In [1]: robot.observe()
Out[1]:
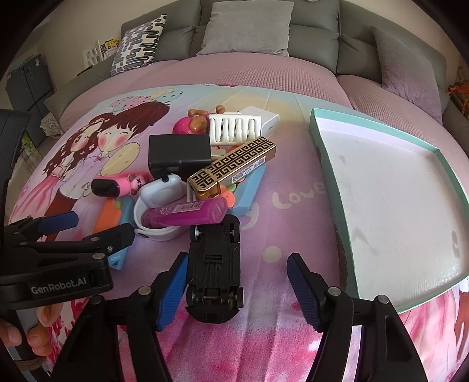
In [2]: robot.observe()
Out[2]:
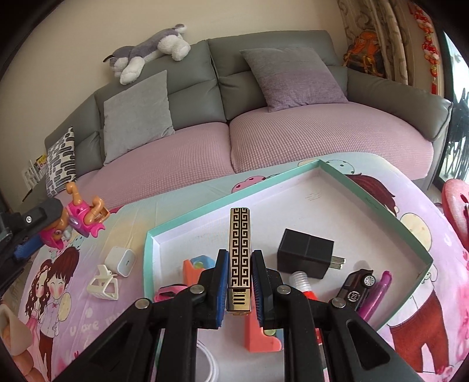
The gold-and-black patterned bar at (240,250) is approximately 0.5in in width.
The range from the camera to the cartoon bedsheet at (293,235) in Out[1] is 5.4in.
